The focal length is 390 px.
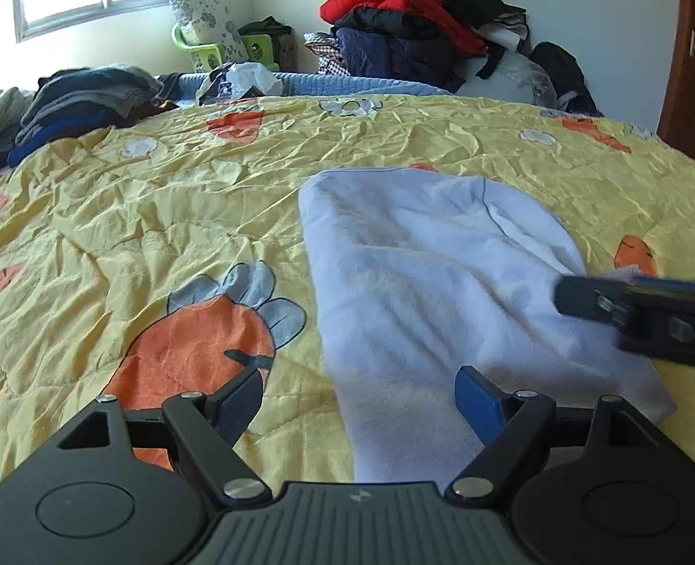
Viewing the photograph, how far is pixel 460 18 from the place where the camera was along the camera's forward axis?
130.3cm

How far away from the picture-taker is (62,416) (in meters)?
0.167

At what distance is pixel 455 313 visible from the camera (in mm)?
190

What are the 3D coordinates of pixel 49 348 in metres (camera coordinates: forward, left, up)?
(0.204, 0.202, -0.045)

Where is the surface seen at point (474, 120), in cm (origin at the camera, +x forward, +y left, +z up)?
(53.6, -19.2, 24.6)

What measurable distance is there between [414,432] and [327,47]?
1623mm

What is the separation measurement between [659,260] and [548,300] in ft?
0.646

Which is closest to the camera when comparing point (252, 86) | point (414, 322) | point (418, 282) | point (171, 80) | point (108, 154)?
point (414, 322)

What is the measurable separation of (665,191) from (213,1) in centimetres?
229.2

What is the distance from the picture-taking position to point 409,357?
17.2 centimetres

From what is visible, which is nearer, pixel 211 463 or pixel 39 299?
pixel 211 463

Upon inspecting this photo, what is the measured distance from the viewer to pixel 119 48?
5.260 feet

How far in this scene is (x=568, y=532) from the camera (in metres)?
0.044

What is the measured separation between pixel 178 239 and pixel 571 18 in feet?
6.881

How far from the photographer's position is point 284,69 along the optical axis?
2169 mm

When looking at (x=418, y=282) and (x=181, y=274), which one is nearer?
(x=418, y=282)

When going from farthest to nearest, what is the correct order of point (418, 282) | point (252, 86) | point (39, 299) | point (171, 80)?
point (171, 80)
point (252, 86)
point (39, 299)
point (418, 282)

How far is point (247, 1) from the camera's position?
2.180 m

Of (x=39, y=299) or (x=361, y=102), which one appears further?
(x=361, y=102)

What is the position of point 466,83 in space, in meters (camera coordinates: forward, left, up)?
(1.444, -0.496, 0.839)

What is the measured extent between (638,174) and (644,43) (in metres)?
1.690

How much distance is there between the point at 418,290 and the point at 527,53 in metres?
1.995

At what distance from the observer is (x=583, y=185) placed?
373 mm
